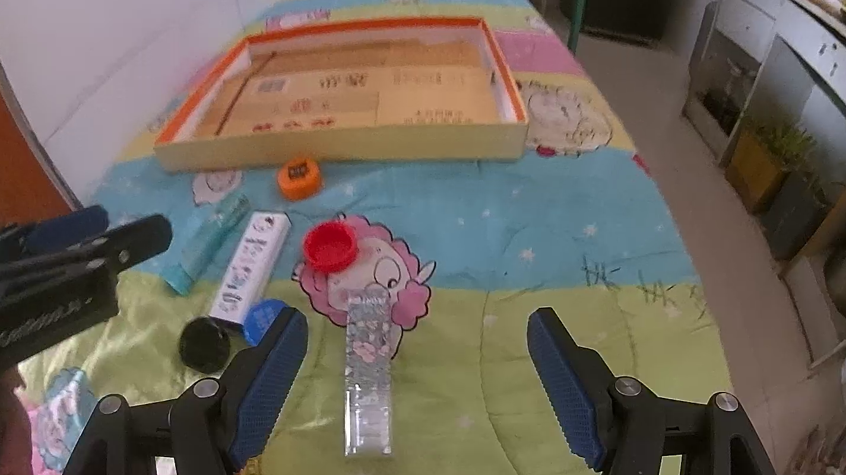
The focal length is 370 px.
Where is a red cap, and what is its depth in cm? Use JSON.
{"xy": [328, 247], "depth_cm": 21.0}
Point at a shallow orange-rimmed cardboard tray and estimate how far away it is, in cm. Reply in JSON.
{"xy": [343, 152], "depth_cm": 25.5}
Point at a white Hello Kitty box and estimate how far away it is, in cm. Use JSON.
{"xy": [251, 266], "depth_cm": 19.3}
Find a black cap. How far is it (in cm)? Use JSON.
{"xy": [206, 345], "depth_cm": 16.2}
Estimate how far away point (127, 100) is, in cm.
30.1
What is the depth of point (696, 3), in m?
1.403
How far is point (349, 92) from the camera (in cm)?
32.1
